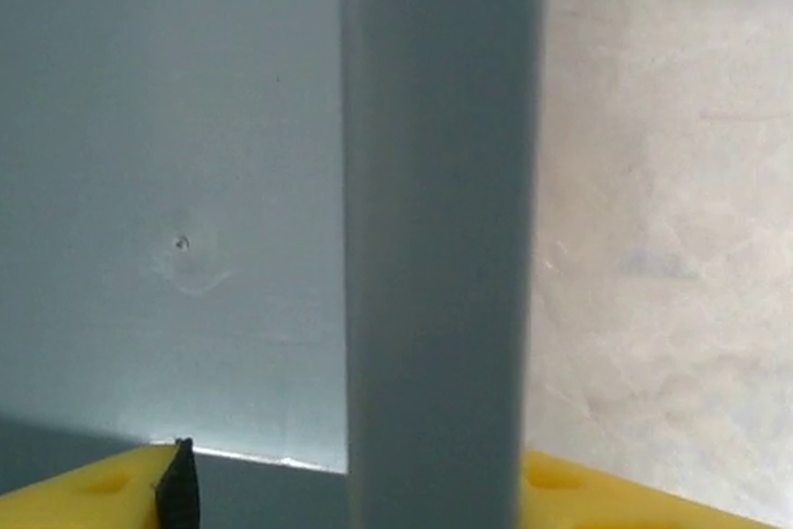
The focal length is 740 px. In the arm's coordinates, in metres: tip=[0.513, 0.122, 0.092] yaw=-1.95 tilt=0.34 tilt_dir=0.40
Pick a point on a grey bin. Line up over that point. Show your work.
Grey bin: pixel (36, 15)
Where the gripper would land: (402, 291)
Error right in the picture ~ -0.085 m
Error up in the picture ~ 0.061 m
Picture right, in the arm's axes = (cos(yaw), sin(yaw)) = (cos(-1.95), sin(-1.95)) = (-0.370, -0.929)
Picture up, in the arm's axes = (-sin(yaw), cos(yaw)) = (0.929, -0.370)
Move = error right * picture right + error up * picture up = -0.085 * (-0.370, -0.929) + 0.061 * (0.929, -0.370) = (0.088, 0.056) m
New position = tip + move = (0.513, 0.122) + (0.088, 0.056) = (0.601, 0.178) m
Distance to move = sqrt(0.088**2 + 0.056**2) = 0.104 m
Already lined up (within 0.02 m)? 0.104 >= 0.02, so no
